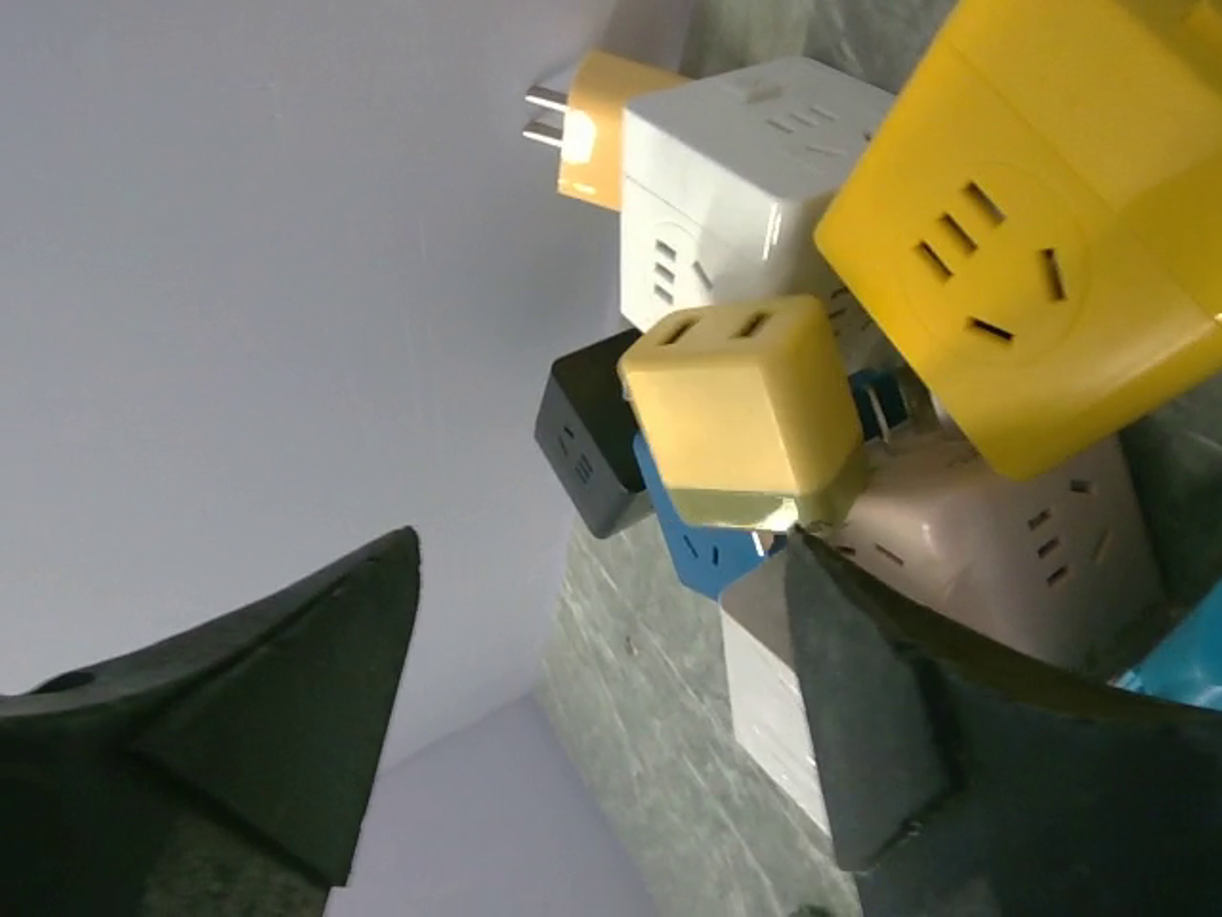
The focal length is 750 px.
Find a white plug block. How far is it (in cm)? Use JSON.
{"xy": [1041, 562], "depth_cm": 15.2}
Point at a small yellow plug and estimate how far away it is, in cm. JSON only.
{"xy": [608, 81], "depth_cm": 21.1}
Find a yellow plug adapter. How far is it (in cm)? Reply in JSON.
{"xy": [1024, 224], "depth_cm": 10.4}
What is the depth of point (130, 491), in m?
0.26
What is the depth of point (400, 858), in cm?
92.2
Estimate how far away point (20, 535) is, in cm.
25.0
